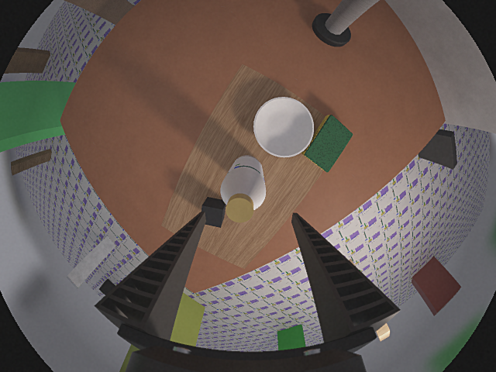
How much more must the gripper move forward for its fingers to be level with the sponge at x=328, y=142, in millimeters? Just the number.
189
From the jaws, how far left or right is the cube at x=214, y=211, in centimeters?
7.1 to the left
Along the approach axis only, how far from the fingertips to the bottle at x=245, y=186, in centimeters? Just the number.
6.9
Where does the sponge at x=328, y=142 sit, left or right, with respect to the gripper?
right
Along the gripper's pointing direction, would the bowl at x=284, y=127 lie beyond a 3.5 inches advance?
Yes
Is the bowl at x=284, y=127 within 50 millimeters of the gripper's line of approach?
No
